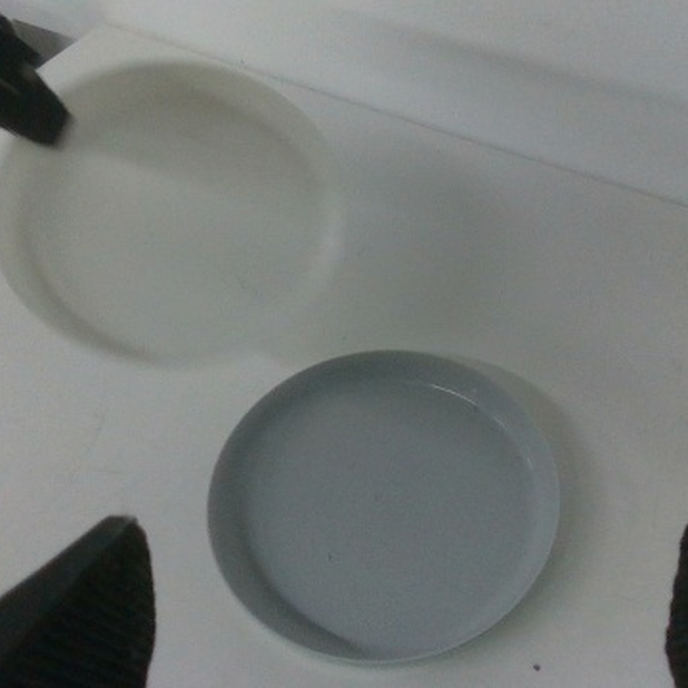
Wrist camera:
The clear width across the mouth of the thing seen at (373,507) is 0.18 m.
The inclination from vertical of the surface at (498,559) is 89 degrees.
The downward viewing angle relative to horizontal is 49 degrees.
